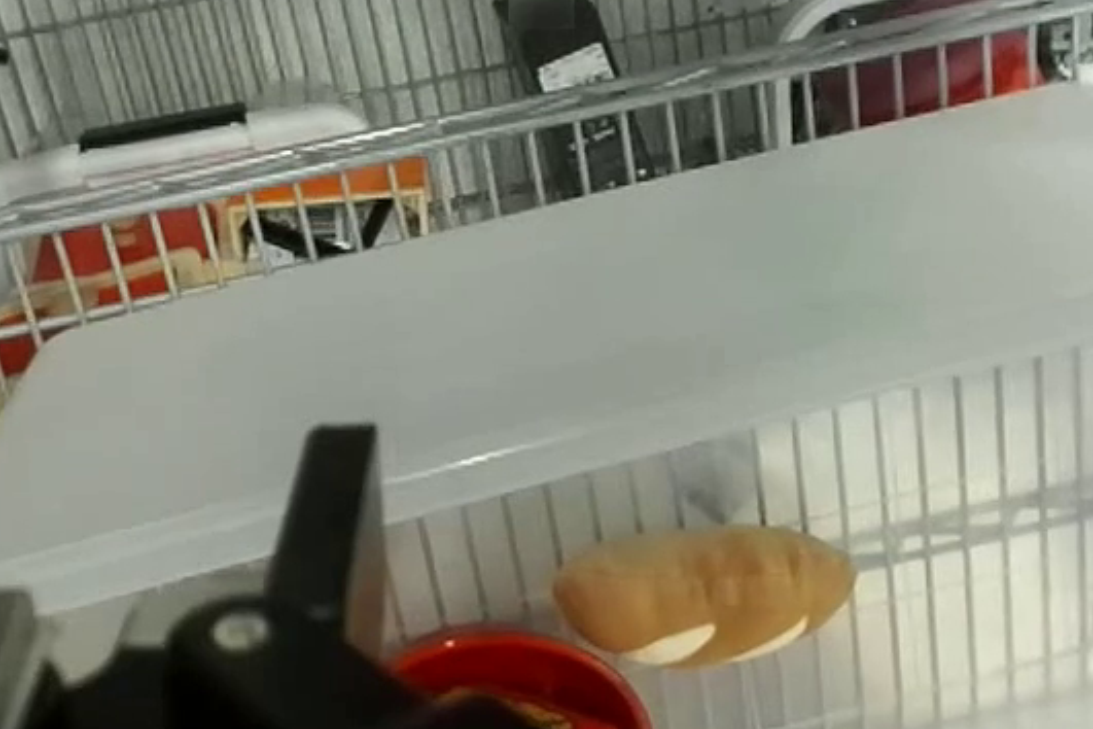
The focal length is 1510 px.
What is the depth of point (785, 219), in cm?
56.0
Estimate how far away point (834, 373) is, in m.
0.413
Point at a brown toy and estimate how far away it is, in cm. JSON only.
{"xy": [702, 592], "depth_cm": 70.1}
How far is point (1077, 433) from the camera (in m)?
0.744
